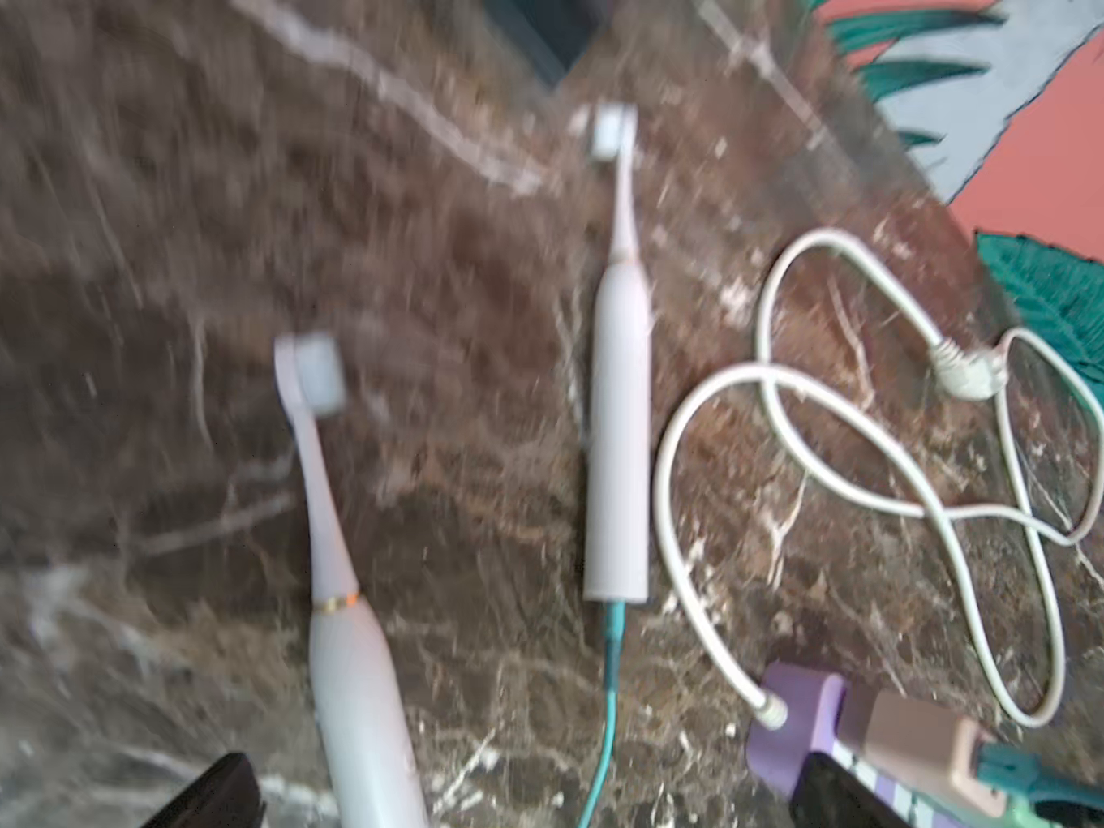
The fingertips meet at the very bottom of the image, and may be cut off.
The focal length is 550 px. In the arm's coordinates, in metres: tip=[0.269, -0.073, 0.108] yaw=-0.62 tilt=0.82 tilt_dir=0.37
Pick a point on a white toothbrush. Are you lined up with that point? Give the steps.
White toothbrush: pixel (359, 711)
Going straight down, the gripper lands at: (384, 699)
Offset right in the picture ≈ -0.008 m
Offset up in the picture ≈ -0.002 m
Picture right, in the arm's axes = (cos(yaw), sin(yaw)) = (cos(-0.62), sin(-0.62)) = (0.814, -0.581)
Picture up, in the arm's axes = (-sin(yaw), cos(yaw)) = (0.581, 0.814)
Move = offset right * picture right + offset up * picture up = -0.008 * (0.814, -0.581) + (-0.002) * (0.581, 0.814) = (-0.008, 0.003) m
Goal = tip + move = (0.269, -0.073) + (-0.008, 0.003) = (0.261, -0.070) m
Length of the move = sqrt((-0.008)^2 + 0.003^2) = 0.009 m
Lined up (within 0.02 m)? 0.009 < 0.02, so yes
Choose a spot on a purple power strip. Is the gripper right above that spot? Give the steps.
Purple power strip: pixel (814, 691)
Going straight down, the gripper lands at: (384, 699)
Offset right in the picture ≈ 0.187 m
Offset up in the picture ≈ -0.013 m
Picture right, in the arm's axes = (cos(yaw), sin(yaw)) = (cos(-0.62), sin(-0.62)) = (0.814, -0.581)
Picture up, in the arm's axes = (-sin(yaw), cos(yaw)) = (0.581, 0.814)
Move = offset right * picture right + offset up * picture up = 0.187 * (0.814, -0.581) + (-0.013) * (0.581, 0.814) = (0.145, -0.119) m
Goal = tip + move = (0.269, -0.073) + (0.145, -0.119) = (0.414, -0.192) m
Length of the move = sqrt(0.145^2 + (-0.119)^2) = 0.188 m
Lined up (within 0.02 m)? 0.188 >= 0.02, so no
